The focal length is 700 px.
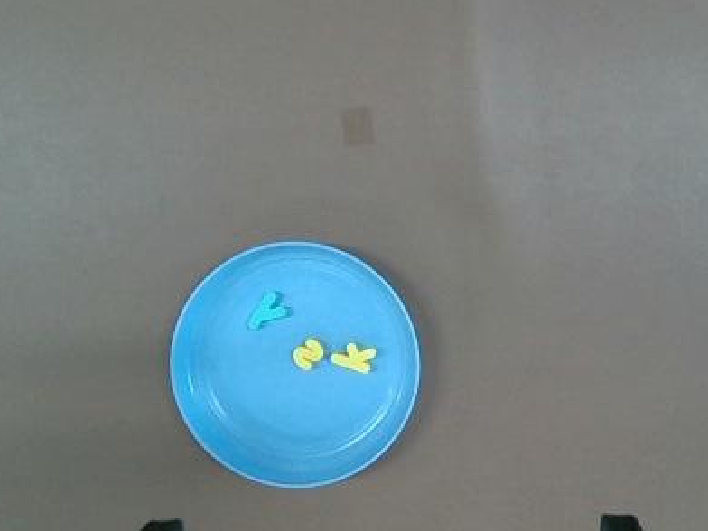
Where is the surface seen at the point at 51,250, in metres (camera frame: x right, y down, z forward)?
(-0.245, -0.013, 0.605)

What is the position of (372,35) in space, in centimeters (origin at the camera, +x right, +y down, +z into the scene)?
(1.6, -18.5, 56.4)

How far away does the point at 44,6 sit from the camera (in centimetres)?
59.0

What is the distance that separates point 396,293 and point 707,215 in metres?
0.265

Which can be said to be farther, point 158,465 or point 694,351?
point 158,465

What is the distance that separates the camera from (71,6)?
0.588 m

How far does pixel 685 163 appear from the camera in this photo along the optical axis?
0.545m

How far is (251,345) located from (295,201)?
0.123 metres

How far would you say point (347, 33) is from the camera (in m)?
0.566

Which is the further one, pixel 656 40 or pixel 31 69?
pixel 31 69

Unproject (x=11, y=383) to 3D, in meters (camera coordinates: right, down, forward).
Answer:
(-0.281, 0.098, 0.616)

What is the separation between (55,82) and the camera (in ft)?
1.949

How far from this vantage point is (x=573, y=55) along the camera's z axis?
549 mm

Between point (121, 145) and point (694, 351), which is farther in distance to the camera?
point (121, 145)

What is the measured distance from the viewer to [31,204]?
0.603 m

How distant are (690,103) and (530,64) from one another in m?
0.136

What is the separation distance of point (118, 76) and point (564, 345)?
42.4cm

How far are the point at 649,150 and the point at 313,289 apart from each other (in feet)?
0.976

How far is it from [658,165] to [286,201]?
0.306m

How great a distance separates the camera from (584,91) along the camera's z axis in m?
0.550

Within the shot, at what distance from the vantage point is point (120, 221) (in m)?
0.597
